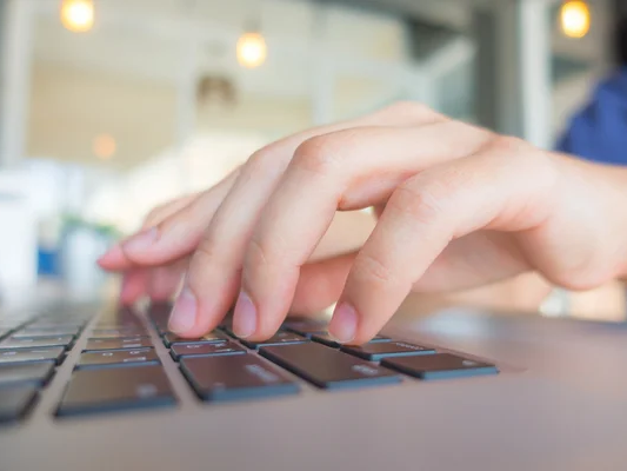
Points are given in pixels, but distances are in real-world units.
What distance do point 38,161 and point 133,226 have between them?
1022 millimetres

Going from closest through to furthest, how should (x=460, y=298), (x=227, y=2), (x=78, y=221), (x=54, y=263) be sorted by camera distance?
(x=460, y=298)
(x=78, y=221)
(x=54, y=263)
(x=227, y=2)

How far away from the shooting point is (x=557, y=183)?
1.33 feet

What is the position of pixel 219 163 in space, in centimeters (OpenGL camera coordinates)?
(-85, 66, -481)

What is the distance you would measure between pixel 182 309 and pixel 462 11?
4.67 m

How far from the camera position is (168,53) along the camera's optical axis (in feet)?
15.5

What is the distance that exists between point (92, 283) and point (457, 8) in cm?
393

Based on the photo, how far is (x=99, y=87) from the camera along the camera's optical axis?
202 inches

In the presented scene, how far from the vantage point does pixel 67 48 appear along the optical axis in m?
4.70

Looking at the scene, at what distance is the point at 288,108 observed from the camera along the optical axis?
17.6 ft

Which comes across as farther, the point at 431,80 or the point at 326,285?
the point at 431,80

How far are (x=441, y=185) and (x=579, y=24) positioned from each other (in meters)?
2.12

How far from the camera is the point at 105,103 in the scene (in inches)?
202

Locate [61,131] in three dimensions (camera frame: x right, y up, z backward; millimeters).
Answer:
(-2320, 960, -4920)

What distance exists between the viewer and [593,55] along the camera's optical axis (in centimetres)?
371

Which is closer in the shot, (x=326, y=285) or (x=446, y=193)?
(x=446, y=193)

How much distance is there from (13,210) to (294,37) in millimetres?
3424

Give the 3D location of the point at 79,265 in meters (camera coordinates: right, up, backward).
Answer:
(-0.75, -0.10, -1.71)

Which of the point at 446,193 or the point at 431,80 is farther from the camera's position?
the point at 431,80

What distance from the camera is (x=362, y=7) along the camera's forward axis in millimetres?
4519

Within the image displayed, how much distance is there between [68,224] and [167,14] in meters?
3.06

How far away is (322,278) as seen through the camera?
1.66 feet

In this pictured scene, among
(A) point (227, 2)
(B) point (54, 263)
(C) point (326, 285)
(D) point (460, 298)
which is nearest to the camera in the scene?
(C) point (326, 285)
